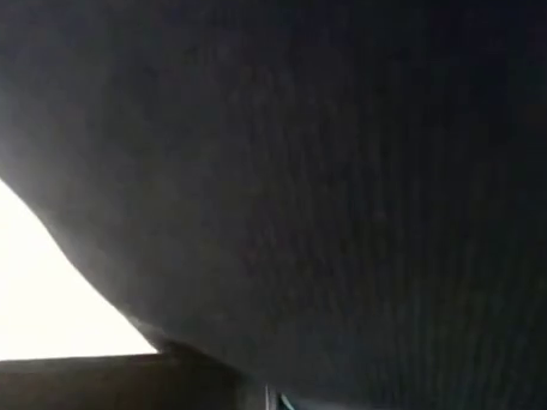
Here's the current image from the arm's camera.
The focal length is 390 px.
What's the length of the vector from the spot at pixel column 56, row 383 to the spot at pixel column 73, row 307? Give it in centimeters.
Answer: 19.3 cm.
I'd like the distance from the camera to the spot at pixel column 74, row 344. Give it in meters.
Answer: 0.211 m.
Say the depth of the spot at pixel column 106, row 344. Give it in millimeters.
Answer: 233 mm.
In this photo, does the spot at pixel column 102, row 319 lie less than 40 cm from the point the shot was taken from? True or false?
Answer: True.
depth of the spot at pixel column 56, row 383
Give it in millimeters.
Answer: 36 mm.
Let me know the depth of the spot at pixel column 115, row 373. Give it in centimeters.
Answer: 3.7 cm.
